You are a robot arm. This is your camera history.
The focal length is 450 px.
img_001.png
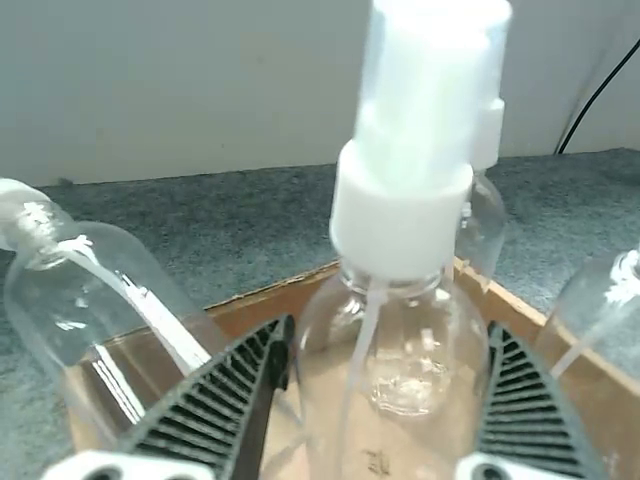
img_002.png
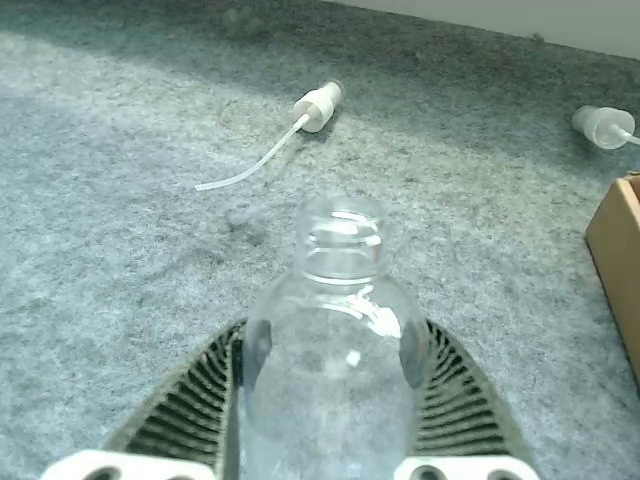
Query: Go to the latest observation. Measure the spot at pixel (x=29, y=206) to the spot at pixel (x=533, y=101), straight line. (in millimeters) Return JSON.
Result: {"estimate_mm": 337}
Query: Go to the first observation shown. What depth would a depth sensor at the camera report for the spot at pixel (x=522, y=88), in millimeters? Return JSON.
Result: {"estimate_mm": 383}
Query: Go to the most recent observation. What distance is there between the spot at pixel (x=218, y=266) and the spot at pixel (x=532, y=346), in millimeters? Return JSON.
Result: {"estimate_mm": 157}
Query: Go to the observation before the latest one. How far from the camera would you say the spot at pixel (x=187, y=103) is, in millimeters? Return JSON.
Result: {"estimate_mm": 317}
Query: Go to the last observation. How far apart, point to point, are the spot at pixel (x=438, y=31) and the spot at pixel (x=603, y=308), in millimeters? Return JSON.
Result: {"estimate_mm": 277}
